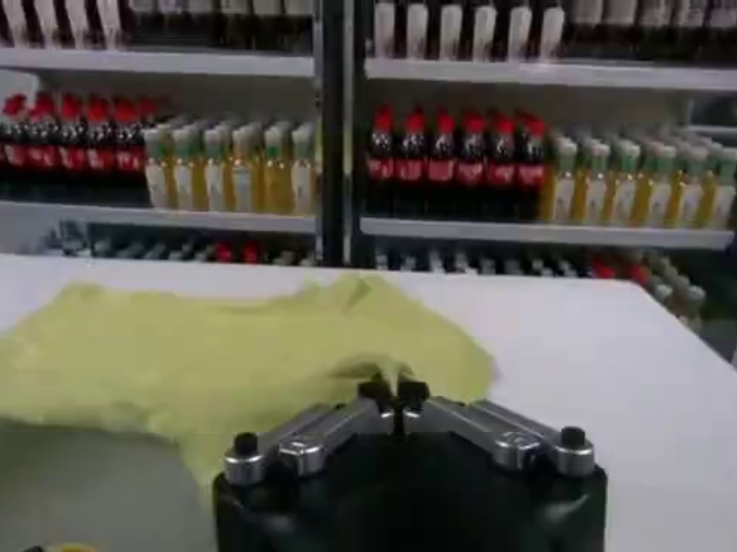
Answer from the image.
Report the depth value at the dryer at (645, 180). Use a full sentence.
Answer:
No dryer in view, so I can't say.
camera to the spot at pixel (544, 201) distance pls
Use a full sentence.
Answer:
From the viewpoint of this photo, the spot at pixel (544, 201) is 1.19 m away.
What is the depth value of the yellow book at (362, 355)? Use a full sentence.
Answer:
I don't see the yellow book anywhere in the frame.
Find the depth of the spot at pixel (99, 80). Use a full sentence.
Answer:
The distance between the lens and the spot at pixel (99, 80) is 1.46 m.
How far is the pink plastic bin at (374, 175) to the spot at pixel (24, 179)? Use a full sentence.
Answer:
I can't spot any pink plastic bin.
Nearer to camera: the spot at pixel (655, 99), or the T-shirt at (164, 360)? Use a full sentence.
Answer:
Of the spot at pixel (655, 99) and the T-shirt at (164, 360), the lower depth value goes to the T-shirt at (164, 360).
